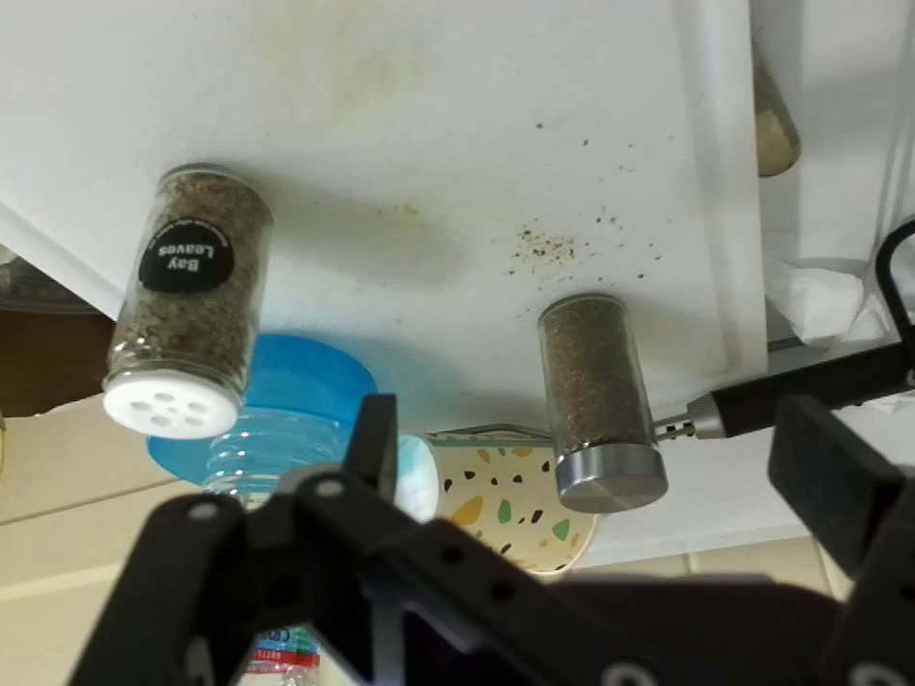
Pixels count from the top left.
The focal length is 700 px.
Q: What gripper opening do I need for the silver lid located at (612, 478)?
(A) 4 cm
(B) 7 cm
A: (A) 4 cm
Q: Please give distance of the white-lidded jar labelled Bay Leaves located at (193, 286) from the silver lid located at (612, 478).
(A) 26 cm
(B) 40 cm
(C) 17 cm
A: (C) 17 cm
Q: hey which is further back, the white-lidded jar labelled Bay Leaves located at (193, 286) or the silver lid located at (612, 478)
(A) the white-lidded jar labelled Bay Leaves
(B) the silver lid
A: (B) the silver lid
Q: depth from camera for the speckled cup located at (502, 496)
(A) 24 cm
(B) 56 cm
(C) 36 cm
A: (C) 36 cm
